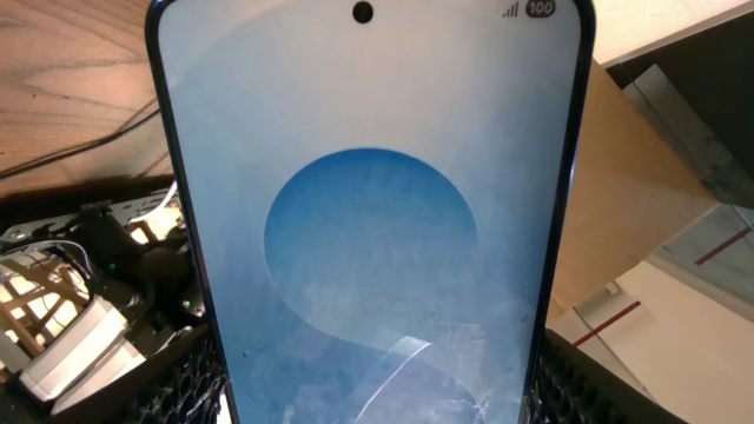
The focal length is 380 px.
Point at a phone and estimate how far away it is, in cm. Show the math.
Position in the image: (372, 118)
Edge pixels: (185, 212), (563, 212)
Span in the image = 563 - 185 = 378 px
Actual span ~ 7.6 cm
Depth = focal length * actual span / span in the image = 380 * 7.6 / 378 = 7.6 cm
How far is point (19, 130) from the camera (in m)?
0.31
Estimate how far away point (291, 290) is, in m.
0.08
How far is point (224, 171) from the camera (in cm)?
7.4
